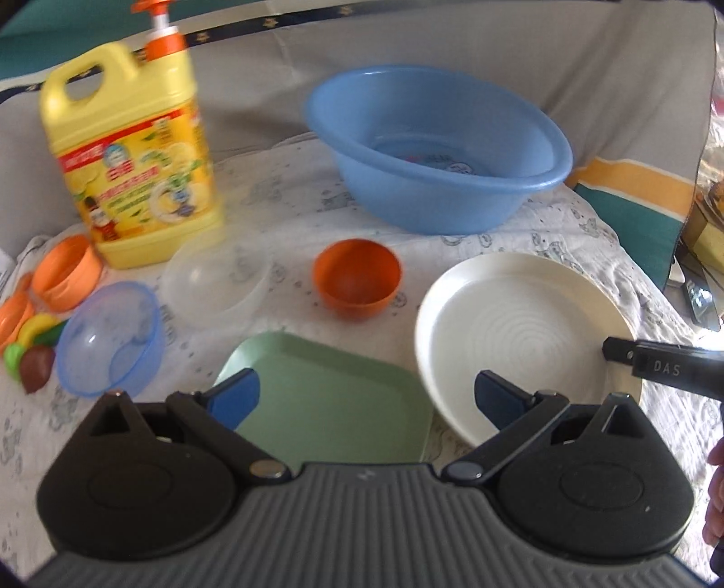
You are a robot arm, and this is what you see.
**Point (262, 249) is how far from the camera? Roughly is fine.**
About 30 cm.

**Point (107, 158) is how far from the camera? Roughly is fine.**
About 20 cm.

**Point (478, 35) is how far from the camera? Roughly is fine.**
About 32 cm.

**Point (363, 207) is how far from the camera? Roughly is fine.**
About 33 cm.

